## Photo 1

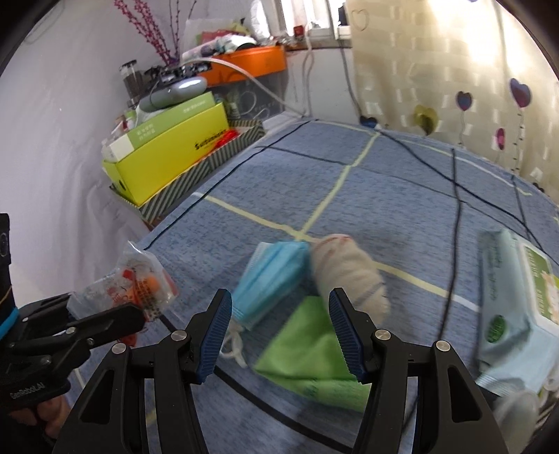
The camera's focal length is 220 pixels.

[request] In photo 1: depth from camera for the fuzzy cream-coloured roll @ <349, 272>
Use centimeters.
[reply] 14.4 cm
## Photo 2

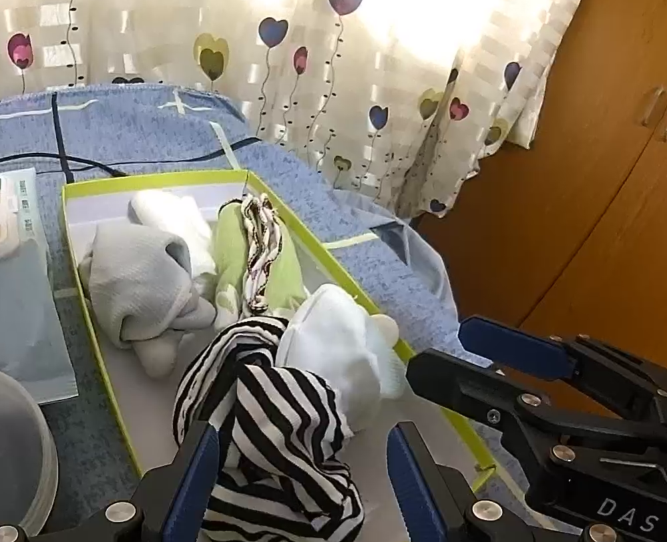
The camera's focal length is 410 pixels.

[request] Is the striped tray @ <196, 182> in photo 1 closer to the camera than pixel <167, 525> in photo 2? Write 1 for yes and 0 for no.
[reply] 0
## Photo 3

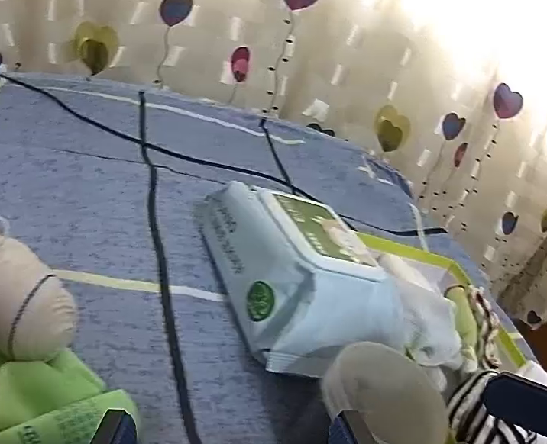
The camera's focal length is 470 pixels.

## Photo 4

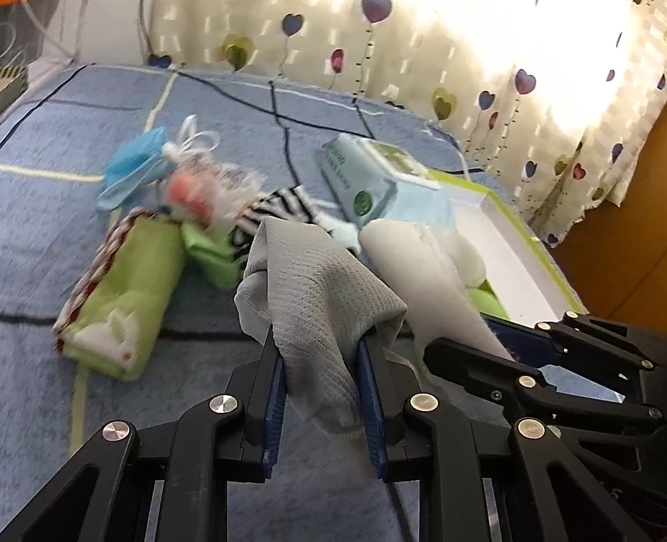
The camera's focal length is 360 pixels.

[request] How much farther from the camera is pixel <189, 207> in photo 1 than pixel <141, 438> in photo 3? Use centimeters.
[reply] 9.6 cm
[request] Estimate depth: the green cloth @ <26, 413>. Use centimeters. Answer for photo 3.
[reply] 16.4 cm
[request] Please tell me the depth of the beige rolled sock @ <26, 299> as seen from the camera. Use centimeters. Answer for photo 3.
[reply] 18.4 cm
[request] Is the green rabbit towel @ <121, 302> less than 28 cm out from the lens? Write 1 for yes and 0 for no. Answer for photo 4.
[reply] 1
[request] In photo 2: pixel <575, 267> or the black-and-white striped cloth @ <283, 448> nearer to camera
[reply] The black-and-white striped cloth @ <283, 448>
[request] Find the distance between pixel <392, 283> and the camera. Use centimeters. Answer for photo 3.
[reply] 29.6 cm
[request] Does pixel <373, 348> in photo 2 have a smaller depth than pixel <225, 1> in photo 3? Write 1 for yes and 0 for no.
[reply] 1
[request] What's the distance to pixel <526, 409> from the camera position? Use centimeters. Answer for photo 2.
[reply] 11.4 cm
